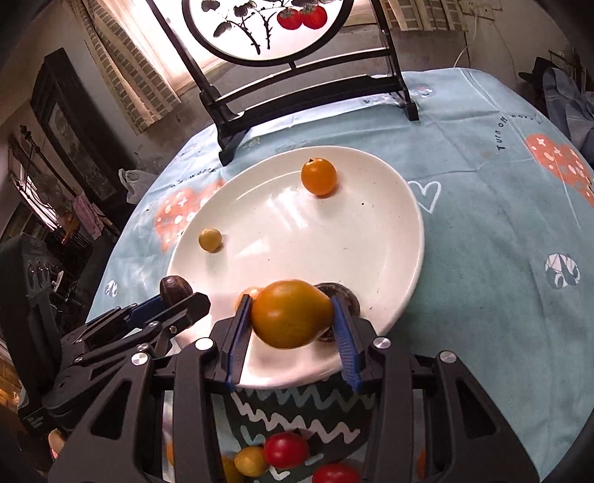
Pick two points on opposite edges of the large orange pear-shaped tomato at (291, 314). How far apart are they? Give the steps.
Physical size ≈ 3.4 cm
Edge pixels: (284, 280), (299, 347)
Size in pixels = √((299 − 284)² + (347 − 280)²) = 69 px
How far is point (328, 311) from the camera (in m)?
0.109
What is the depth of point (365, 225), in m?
0.198
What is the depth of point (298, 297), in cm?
10.6
